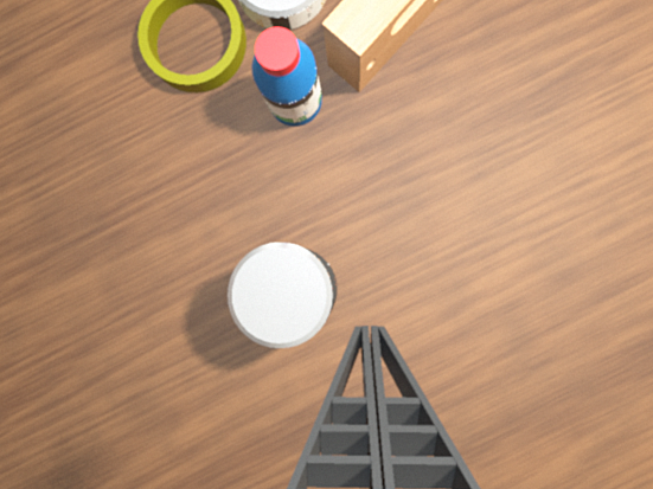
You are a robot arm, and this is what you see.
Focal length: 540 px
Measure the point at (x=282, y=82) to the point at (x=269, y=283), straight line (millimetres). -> 147 mm.
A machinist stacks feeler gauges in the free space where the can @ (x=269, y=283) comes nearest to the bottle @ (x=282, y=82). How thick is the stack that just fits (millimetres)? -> 110 mm.
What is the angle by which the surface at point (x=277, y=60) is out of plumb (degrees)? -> 90 deg.
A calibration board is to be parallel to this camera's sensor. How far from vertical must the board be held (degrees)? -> 86 deg.
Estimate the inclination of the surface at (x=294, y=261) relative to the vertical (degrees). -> 90 deg.
